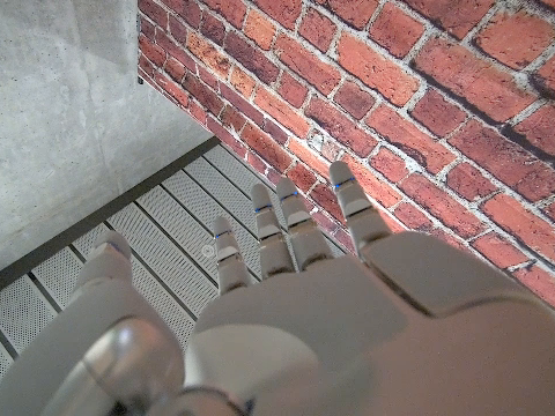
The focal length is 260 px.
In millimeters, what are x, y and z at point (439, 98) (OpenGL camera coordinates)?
(303, 191, -551)

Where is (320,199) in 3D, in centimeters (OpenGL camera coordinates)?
(12.8, 2.4, -83.2)

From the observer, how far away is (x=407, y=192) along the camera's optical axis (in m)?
0.687

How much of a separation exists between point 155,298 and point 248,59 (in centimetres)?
107.3

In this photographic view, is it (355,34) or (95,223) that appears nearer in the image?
(355,34)

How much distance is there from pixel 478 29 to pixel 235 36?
0.509m

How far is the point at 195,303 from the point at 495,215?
1.173 m

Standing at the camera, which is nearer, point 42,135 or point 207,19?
point 207,19

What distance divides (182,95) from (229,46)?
0.308m

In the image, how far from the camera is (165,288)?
124.4 centimetres

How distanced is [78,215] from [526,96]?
5.346 ft

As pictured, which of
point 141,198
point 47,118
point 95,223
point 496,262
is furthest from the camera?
point 141,198

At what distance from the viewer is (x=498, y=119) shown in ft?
1.729

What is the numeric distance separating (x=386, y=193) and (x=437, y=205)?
10.8 cm

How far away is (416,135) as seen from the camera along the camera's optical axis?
1.987 feet

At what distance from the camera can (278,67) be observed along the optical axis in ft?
2.221

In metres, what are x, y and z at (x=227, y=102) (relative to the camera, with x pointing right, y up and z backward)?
(-0.169, 0.317, -0.832)

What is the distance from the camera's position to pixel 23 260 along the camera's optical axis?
1.058 m

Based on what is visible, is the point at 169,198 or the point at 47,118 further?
the point at 169,198

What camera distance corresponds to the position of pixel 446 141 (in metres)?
0.584

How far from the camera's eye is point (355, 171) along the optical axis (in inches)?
28.68

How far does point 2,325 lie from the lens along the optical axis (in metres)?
0.923

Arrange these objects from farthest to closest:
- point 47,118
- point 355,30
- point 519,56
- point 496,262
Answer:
point 47,118 > point 496,262 > point 355,30 > point 519,56
